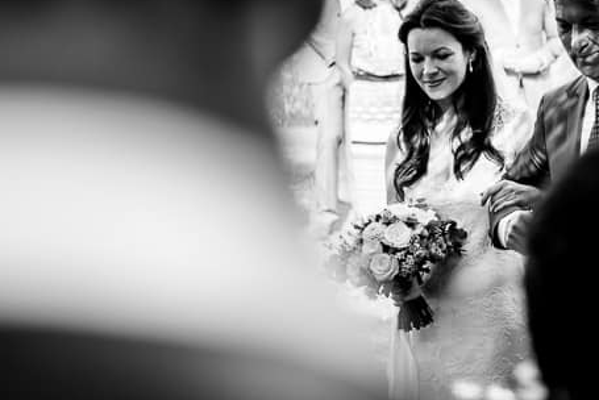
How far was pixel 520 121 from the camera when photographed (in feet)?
19.0

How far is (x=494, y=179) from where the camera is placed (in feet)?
19.1

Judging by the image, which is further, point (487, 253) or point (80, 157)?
point (487, 253)

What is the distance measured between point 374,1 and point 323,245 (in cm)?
141

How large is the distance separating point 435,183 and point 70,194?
224 inches

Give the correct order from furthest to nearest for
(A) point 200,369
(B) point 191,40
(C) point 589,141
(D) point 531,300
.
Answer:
(C) point 589,141, (D) point 531,300, (B) point 191,40, (A) point 200,369

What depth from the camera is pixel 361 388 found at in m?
0.38

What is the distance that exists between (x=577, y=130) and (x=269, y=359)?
5350 millimetres

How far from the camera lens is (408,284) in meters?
5.77

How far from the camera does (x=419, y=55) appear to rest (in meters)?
6.03

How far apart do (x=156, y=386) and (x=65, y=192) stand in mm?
75

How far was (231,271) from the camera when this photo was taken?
1.26 feet

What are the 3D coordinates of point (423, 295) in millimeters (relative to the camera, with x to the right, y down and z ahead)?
(645, 497, 5915)

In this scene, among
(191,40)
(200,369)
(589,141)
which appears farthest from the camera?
(589,141)

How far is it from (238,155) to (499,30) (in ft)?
18.5

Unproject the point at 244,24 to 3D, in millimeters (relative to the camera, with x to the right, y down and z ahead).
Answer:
(-22, -69, 447)

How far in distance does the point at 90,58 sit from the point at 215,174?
0.06 meters

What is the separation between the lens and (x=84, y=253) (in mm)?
372

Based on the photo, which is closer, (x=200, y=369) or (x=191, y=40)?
(x=200, y=369)

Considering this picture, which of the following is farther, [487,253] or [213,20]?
[487,253]

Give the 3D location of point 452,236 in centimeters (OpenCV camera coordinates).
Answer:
(78, 19, 579)

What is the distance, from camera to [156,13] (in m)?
0.42

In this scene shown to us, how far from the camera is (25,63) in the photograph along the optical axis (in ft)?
1.31
